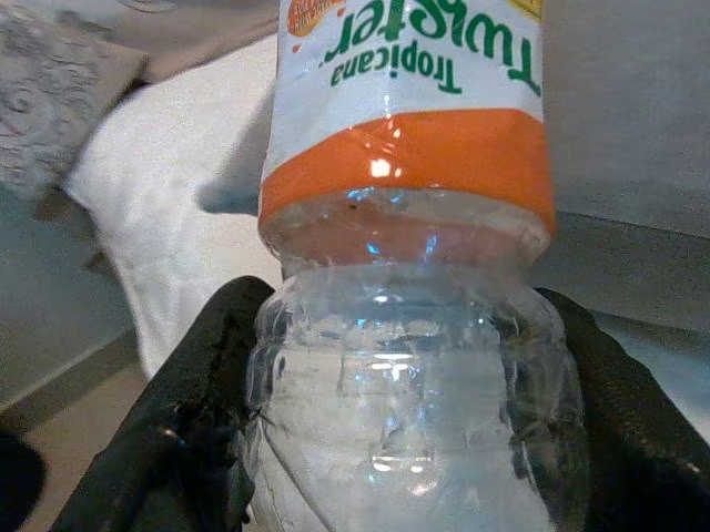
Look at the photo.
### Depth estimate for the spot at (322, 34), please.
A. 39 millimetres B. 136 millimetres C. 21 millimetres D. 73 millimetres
D

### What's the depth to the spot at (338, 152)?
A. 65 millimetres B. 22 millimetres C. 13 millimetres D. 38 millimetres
A

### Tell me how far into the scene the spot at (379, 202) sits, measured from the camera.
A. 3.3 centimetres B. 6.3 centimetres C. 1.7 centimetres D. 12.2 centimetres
B

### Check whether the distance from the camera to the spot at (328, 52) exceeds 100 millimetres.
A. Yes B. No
B

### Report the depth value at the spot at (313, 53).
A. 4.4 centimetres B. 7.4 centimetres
B

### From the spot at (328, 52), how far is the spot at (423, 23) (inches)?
0.6 inches

